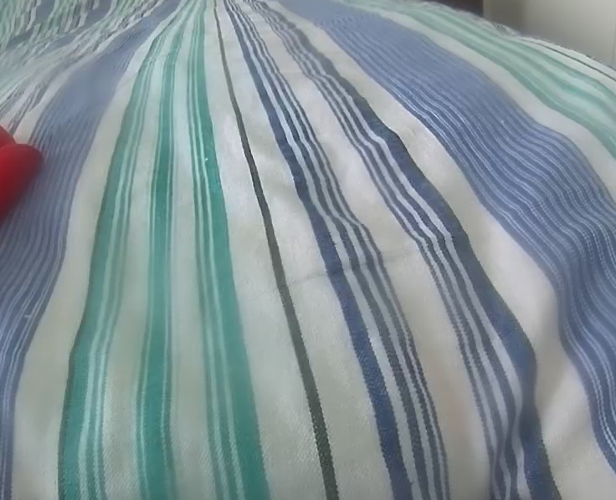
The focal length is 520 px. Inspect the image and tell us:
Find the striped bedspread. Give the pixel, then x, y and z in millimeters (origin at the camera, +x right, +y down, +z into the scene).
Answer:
(248,334), at (-15, 22, 132)

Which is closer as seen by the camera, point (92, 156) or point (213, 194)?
point (213, 194)

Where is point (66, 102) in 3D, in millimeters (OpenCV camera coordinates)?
(-164, -112, 327)

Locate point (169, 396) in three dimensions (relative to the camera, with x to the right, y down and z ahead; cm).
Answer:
(-3.3, 3.4, 11.5)

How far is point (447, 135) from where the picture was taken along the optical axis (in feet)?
0.68

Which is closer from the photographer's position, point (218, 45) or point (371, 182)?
point (371, 182)

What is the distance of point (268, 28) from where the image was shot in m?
0.41

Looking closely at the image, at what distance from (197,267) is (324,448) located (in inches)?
3.07

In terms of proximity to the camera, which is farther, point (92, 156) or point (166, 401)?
point (92, 156)

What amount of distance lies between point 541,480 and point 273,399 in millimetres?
64

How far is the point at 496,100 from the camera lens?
0.753 ft

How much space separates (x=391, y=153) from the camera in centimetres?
20.2

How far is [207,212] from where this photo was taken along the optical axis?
0.610ft

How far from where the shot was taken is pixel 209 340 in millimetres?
131

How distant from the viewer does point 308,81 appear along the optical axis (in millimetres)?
275

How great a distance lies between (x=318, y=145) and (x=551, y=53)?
0.19 metres

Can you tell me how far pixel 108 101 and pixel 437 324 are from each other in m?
0.27

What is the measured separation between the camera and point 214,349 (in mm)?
128
